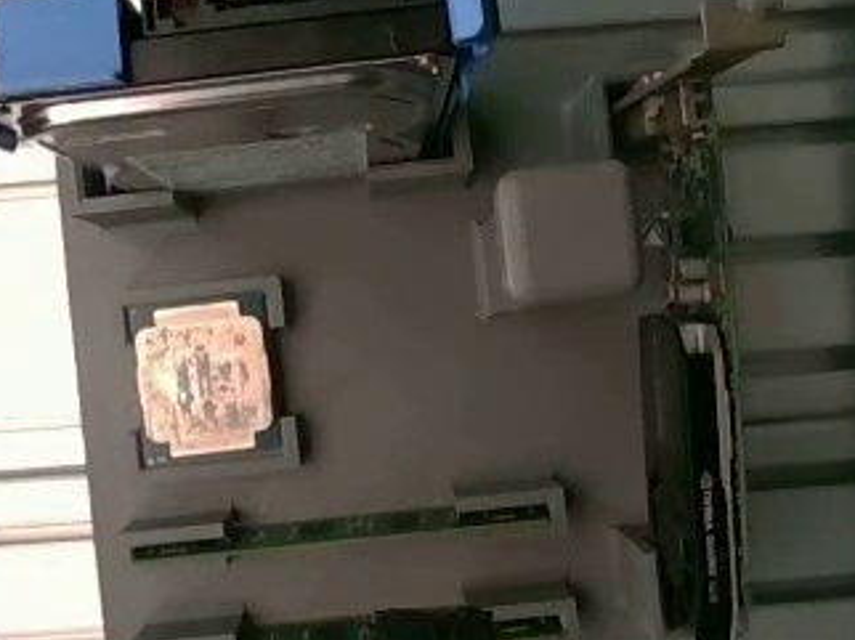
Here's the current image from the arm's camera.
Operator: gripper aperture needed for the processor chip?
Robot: 4 cm.
